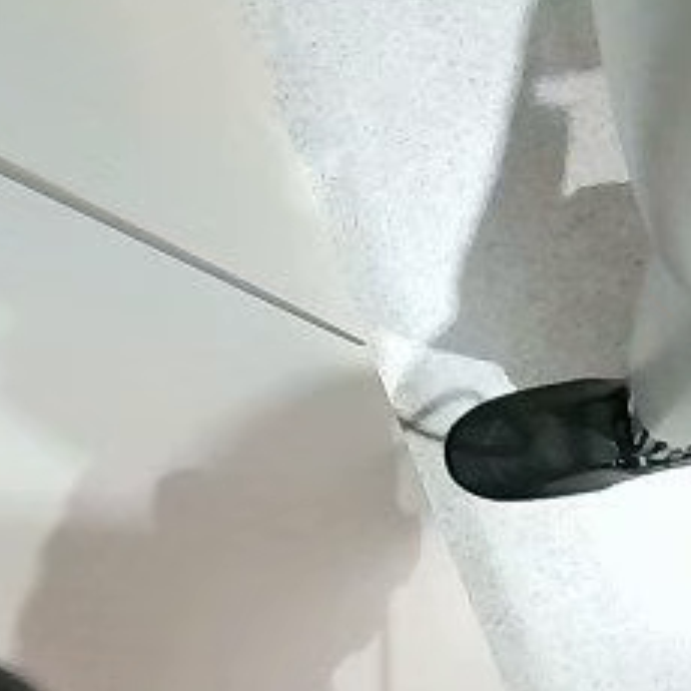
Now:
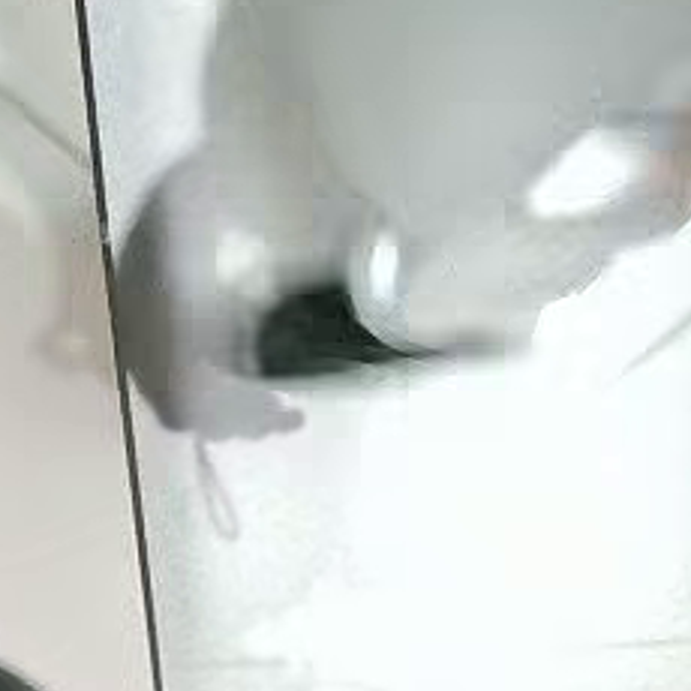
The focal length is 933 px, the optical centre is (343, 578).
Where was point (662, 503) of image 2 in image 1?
out of view
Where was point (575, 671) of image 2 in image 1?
out of view
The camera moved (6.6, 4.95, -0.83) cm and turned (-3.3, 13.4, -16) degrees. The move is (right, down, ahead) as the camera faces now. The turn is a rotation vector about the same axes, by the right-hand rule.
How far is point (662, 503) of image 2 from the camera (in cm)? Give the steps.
In image 1: out of view, so can't triangulate
Estimated depth ≈ 60.8 cm
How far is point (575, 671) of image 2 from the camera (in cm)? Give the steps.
In image 1: out of view, so can't triangulate
Estimated depth ≈ 62.4 cm
